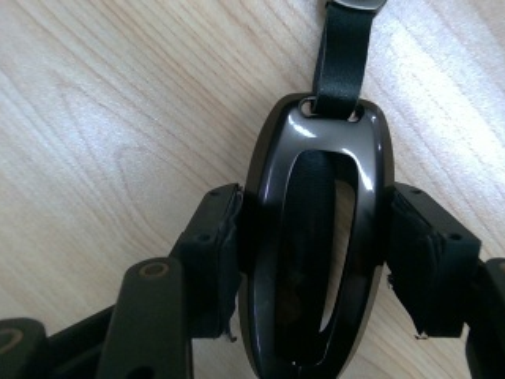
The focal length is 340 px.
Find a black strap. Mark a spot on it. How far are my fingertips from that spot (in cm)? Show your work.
Where the fingertips would meet: at (309, 209), depth ≈ 11.2 cm
Black strap: at (343, 48), depth ≈ 7.9 cm
Ahead = object depth - fingertip depth = 7.9 - 11.2 = -3.3 cm
Right of the fingertips ≈ 0.5 cm
Down from the fingertips ≈ -3.9 cm
Total distance = sqrt(ahead^2 + right^2 + down^2) = sqrt((-3.3)^2 + 0.5^2 + (-3.9)^2) = 5.1 cm
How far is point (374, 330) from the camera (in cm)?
12.7
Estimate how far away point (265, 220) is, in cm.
8.4
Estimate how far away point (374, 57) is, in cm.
10.5
